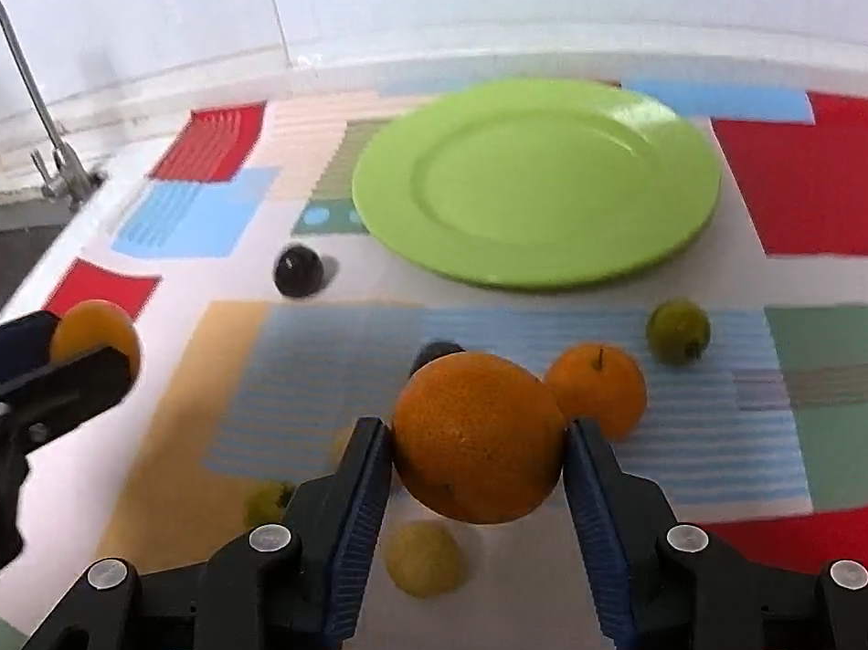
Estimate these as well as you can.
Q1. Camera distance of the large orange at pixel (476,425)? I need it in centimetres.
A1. approximately 10.7 centimeters

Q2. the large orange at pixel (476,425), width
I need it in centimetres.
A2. approximately 3.5 centimeters

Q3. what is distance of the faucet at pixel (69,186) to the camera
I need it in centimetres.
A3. approximately 41.9 centimeters

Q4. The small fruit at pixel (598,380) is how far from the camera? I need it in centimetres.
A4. approximately 19.4 centimeters

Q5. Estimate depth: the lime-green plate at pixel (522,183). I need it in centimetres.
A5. approximately 33.5 centimeters

